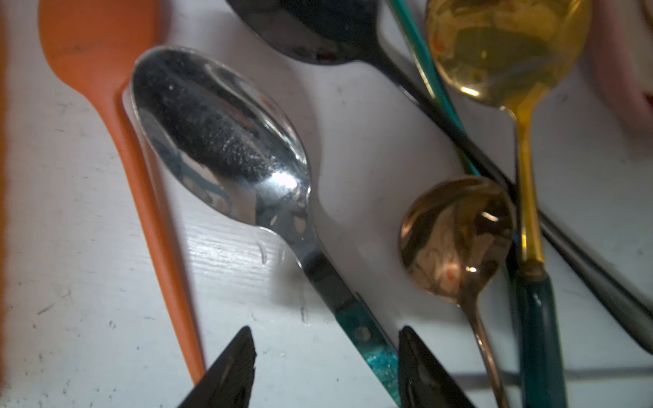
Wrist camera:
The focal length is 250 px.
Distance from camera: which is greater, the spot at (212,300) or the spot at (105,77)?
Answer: spot at (212,300)
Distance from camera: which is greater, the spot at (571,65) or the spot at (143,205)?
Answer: spot at (143,205)
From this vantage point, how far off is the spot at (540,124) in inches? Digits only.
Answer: 3.4
